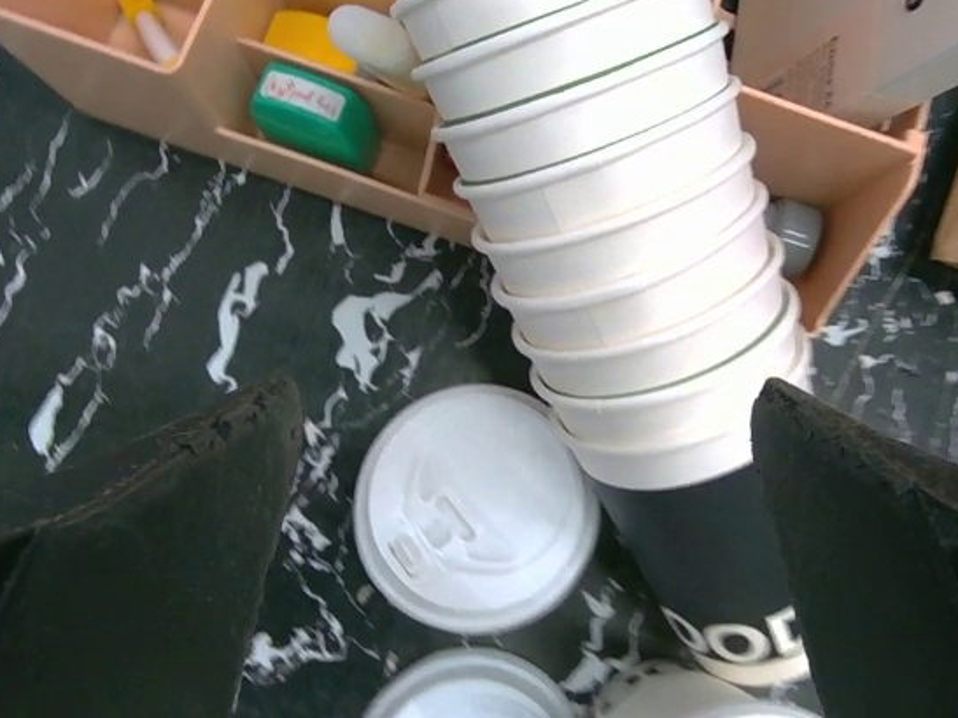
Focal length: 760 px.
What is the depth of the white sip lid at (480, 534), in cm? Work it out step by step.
True size ≈ 8.9 cm
Edge pixels: (411, 404), (528, 624)
Size in pixels = √((528 − 411)² + (624 − 404)²) = 249 px
Distance from the camera = focal length × true size ÷ size in pixels = 760 × 8.9 ÷ 249 = 27.2 cm
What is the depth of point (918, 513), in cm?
8.5
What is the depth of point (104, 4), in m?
0.31
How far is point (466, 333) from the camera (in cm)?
32.2
